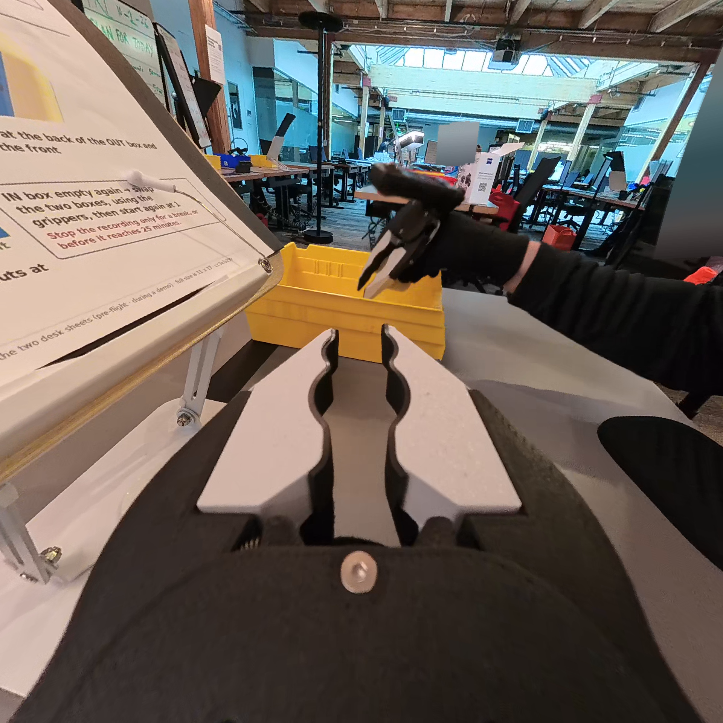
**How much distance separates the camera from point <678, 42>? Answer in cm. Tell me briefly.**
The depth of point <678, 42> is 466.7 cm.

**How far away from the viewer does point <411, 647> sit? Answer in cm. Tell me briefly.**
Point <411, 647> sits 4.1 cm from the camera.

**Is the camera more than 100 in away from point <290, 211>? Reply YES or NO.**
YES

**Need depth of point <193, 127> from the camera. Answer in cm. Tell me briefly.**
Relative to the camera, point <193, 127> sits at a depth of 109.2 cm.

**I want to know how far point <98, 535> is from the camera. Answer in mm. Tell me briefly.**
Relative to the camera, point <98, 535> sits at a depth of 222 mm.

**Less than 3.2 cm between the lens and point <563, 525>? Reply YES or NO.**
NO

